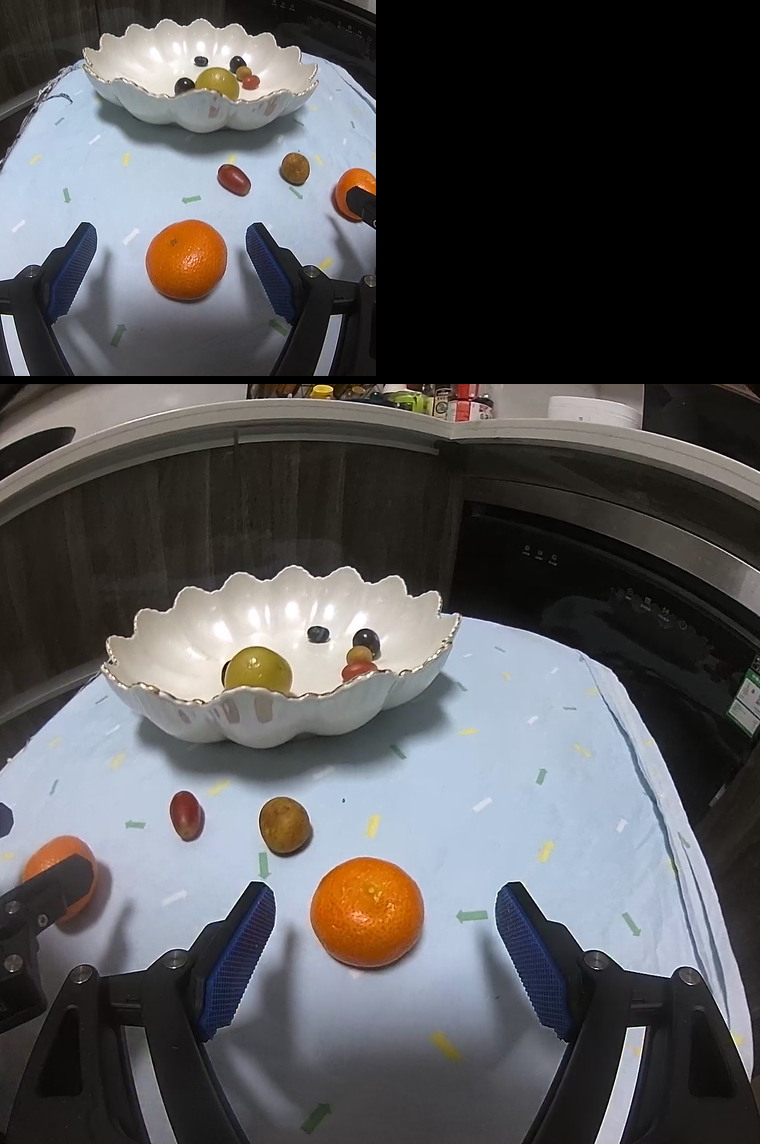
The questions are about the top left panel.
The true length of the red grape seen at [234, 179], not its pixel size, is 3.1cm.
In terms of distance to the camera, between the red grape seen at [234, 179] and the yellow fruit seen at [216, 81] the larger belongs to the yellow fruit.
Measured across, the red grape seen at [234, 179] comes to 2.0cm.
